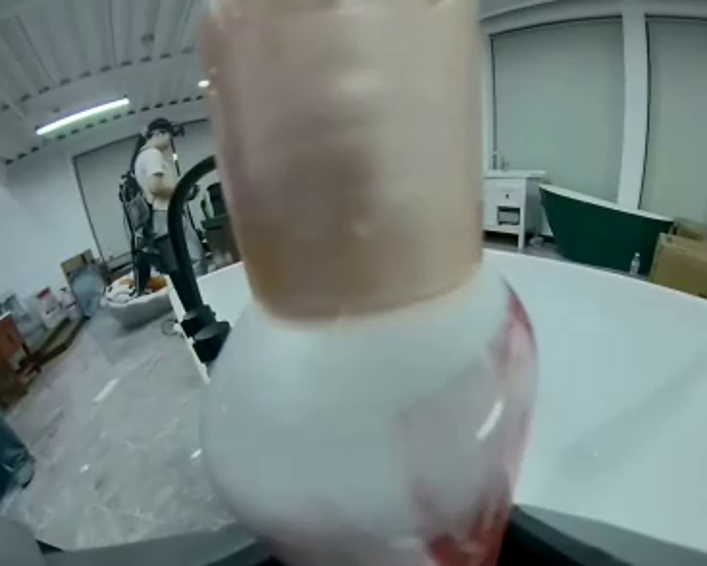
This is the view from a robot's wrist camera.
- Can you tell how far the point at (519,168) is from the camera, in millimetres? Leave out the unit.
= 3367
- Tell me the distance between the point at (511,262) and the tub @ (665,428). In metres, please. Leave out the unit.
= 0.560
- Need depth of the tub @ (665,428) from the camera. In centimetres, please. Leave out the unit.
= 34.2
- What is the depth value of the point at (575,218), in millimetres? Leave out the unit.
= 2224
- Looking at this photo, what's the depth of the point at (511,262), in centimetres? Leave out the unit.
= 71.6
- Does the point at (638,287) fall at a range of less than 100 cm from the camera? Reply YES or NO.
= YES
